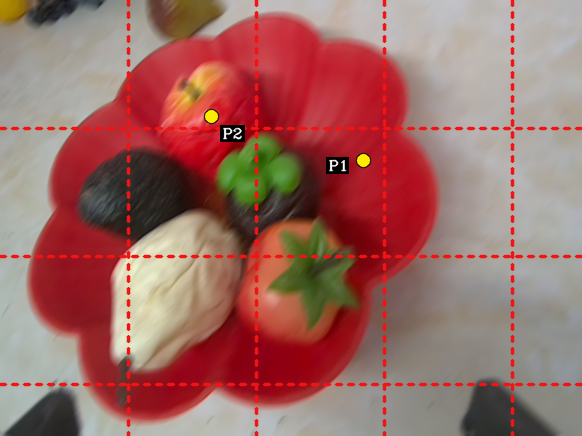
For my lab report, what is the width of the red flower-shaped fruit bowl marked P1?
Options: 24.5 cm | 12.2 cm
24.5 cm

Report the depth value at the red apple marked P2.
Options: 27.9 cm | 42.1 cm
27.9 cm

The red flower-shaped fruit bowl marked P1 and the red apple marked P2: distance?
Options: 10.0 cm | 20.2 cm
10.0 cm

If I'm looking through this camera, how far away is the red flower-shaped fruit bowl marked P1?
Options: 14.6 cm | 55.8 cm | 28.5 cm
28.5 cm

